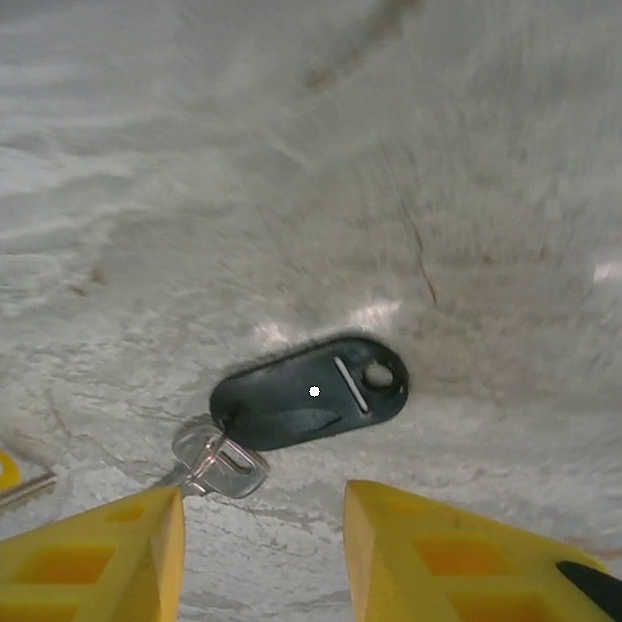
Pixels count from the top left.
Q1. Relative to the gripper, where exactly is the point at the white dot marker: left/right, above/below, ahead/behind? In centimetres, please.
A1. Right 1.1 centimeters; up 0.7 centimeters; forward 2.8 centimeters

